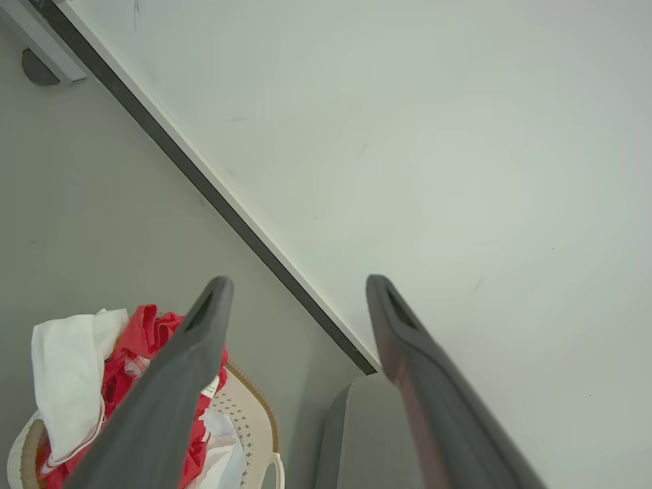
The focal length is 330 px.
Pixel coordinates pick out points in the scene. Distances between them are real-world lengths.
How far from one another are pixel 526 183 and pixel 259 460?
0.686 meters

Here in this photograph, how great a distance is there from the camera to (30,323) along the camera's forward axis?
1.261 feet

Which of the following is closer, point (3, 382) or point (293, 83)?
point (3, 382)

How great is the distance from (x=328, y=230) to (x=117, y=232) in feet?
1.472

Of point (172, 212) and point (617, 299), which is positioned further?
point (617, 299)

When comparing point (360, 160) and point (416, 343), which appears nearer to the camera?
point (416, 343)

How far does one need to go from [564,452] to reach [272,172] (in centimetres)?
133.2

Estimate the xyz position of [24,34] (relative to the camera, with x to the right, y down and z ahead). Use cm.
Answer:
(-48.9, -34.6, 48.4)

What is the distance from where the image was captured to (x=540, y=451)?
45.37 inches

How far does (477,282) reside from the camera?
820 mm

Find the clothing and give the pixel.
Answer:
(129, 360)

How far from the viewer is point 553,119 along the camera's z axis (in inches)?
24.25

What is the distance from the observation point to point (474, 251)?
777 mm

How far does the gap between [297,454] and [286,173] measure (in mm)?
609

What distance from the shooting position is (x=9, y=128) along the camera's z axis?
46.6cm

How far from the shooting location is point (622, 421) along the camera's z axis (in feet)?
3.289

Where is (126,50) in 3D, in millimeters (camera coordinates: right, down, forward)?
(-400, -392, 633)

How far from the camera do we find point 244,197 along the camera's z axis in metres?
0.781
